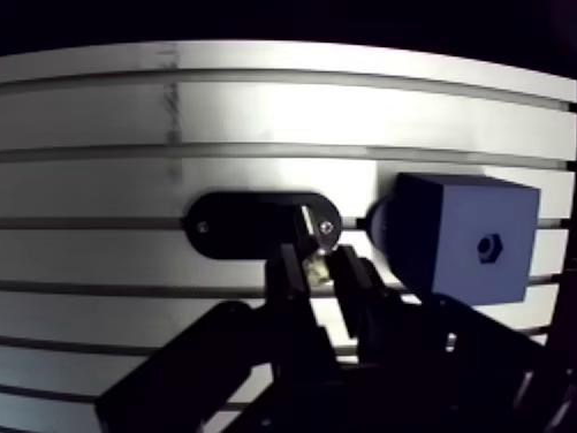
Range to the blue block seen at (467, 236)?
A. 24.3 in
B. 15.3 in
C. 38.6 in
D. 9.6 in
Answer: D
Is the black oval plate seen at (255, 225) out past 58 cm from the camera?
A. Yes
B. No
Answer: B
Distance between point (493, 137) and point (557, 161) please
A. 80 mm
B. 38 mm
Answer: A
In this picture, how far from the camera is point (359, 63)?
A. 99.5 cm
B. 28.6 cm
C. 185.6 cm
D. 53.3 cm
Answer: B
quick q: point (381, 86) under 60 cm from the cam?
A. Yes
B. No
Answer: A
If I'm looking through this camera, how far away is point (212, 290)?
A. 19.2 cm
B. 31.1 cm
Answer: B
